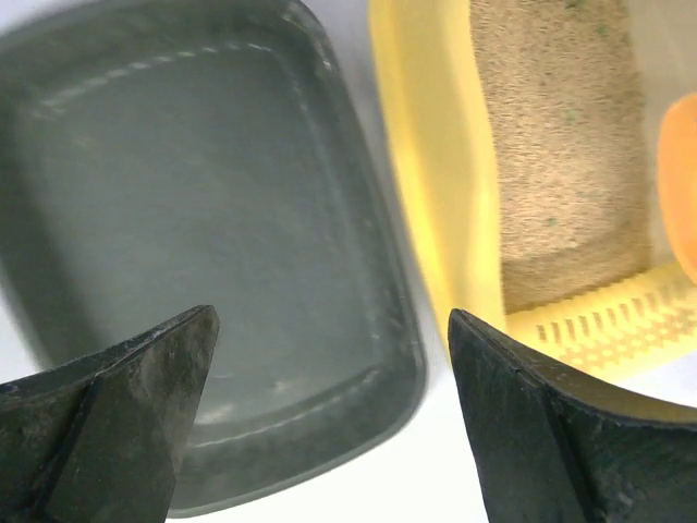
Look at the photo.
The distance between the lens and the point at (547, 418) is 0.093 meters.
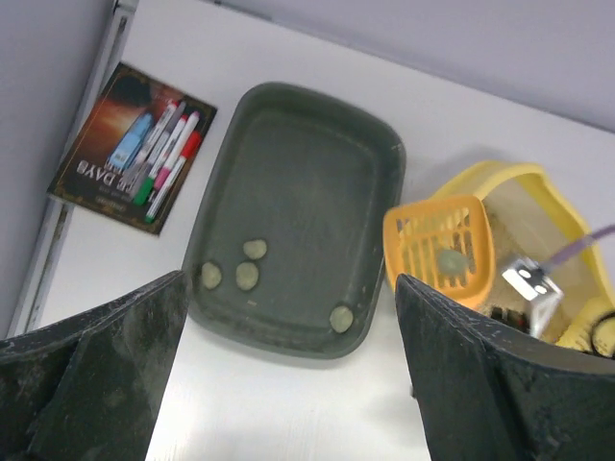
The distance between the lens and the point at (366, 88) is 0.633 meters.
